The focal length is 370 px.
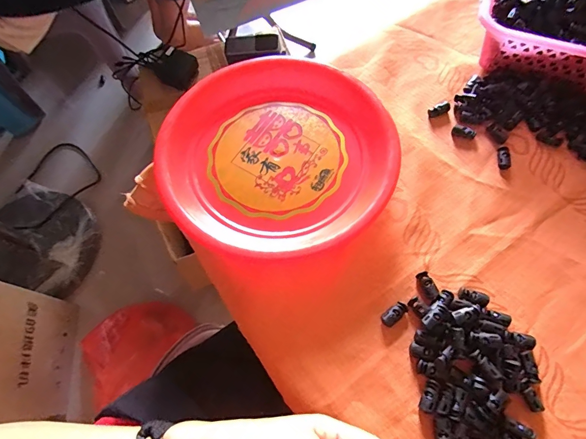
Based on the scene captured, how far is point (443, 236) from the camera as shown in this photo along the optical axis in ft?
1.305

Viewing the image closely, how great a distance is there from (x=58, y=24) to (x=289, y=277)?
95.6 centimetres

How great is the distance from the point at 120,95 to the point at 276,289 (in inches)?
37.80

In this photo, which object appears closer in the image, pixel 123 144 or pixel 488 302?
pixel 488 302

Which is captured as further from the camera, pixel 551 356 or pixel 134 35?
pixel 134 35

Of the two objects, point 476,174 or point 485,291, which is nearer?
point 485,291

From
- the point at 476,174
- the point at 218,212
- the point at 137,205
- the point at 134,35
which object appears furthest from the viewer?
the point at 134,35

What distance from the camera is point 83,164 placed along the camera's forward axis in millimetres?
1090

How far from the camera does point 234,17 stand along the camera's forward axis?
0.709 metres

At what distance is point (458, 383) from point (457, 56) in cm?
41.4

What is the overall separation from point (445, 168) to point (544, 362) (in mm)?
219

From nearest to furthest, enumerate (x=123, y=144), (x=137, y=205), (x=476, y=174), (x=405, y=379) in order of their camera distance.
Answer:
(x=405, y=379)
(x=476, y=174)
(x=137, y=205)
(x=123, y=144)

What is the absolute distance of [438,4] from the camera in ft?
1.829

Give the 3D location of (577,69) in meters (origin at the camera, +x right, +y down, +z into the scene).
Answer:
(0.332, -0.175, 0.430)

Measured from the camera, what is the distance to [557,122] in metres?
0.443

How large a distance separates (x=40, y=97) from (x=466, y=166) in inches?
49.81

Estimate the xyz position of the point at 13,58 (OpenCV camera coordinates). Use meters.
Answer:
(-0.853, -0.490, 1.124)

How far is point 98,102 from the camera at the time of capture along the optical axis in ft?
3.585

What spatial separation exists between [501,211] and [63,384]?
890 millimetres

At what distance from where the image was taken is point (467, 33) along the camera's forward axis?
1.708ft

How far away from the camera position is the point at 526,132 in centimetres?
44.6

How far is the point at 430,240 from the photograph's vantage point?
0.396 m

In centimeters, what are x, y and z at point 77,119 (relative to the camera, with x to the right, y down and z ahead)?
(-64.0, -29.9, 109.6)
